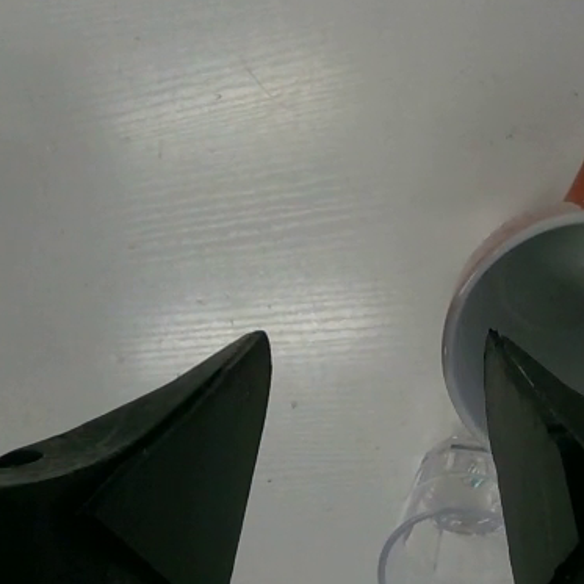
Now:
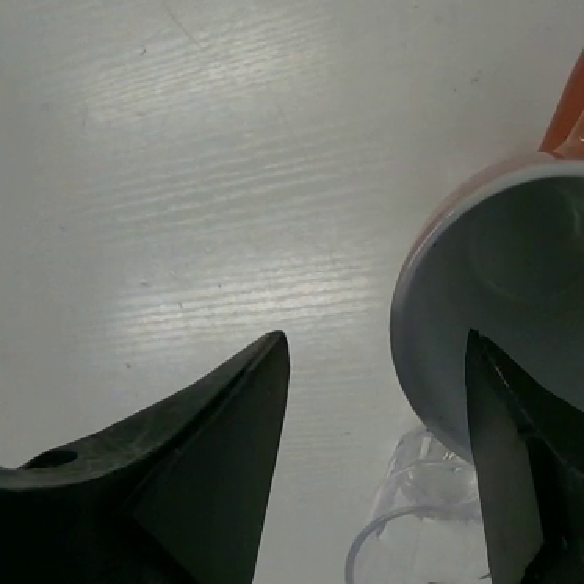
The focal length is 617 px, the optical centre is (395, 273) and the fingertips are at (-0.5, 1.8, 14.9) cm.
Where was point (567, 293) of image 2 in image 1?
out of view
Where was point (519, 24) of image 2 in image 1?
[551, 90]
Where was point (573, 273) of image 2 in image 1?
out of view
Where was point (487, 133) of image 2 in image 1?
[520, 182]
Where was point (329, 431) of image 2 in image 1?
[360, 445]
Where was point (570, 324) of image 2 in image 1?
out of view
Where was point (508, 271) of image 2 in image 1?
[533, 304]
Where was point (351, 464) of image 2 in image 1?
[379, 476]
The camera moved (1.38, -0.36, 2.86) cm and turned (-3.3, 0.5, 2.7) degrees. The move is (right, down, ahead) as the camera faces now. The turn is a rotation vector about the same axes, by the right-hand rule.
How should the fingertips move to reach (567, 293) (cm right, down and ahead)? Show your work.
Same point in image 1: out of view, so can't triangulate
Depth by eye ≈ 23.1 cm
Right of the camera = (x - centre x) × depth / focal length = (567 - 395) × 23.1 / 617 = 6.4 cm
Down from the camera = (y - centre y) × depth / focal length = (293 - 273) × 23.1 / 617 = 0.7 cm
Offset = (right, down, depth) - fingertips = (6.4, 0.7, 23.1) - (-0.5, 1.8, 14.9) = (6.9, -1.1, 8.2) cm
Is that point where the fingertips would close? no
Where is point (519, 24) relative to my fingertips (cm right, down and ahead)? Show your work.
Same point in image 1: (551, 90)
Lens distortion: small
Corrected for the turn = (551, 90) rotated by (3.3, -0.5, -2.7) degrees = (538, 44)
Disparity in y = 44 - 24 = 20 px
Pixels from centre = 44 - 273 = -229 px
Depth = (focal length × move down - pixels from centre × move ahead) / disparity = (617 × (-0.36) - (-229) × 2.86) / 20 = (-222.12 - (-654.94)) / 20 = 432.82 / 20 = 21.6 cm
Right of the camera = (x - centre x) × depth / focal length = (519 - 395) × 21.6 / 617 = 4.3 cm
Down from the camera = (y - centre y) × depth / focal length = (24 - 273) × 21.6 / 617 = -8.7 cm
Offset = (right, down, depth) - fingertips = (4.3, -8.7, 21.6) - (-0.5, 1.8, 14.9) = (4.8, -10.5, 6.7) cm
Is that point where the fingertips would close? no
